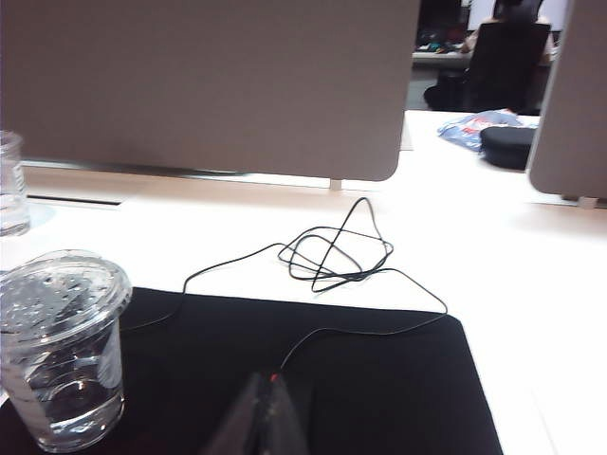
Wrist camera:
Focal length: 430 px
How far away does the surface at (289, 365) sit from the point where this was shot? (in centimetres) Around 36.3 cm
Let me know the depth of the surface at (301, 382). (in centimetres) Around 34.1 cm
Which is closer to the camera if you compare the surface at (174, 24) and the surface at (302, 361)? The surface at (302, 361)
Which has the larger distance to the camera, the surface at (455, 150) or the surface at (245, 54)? The surface at (455, 150)
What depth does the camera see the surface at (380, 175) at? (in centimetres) Around 71.4 cm
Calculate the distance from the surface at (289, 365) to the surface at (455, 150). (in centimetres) Around 76.5 cm
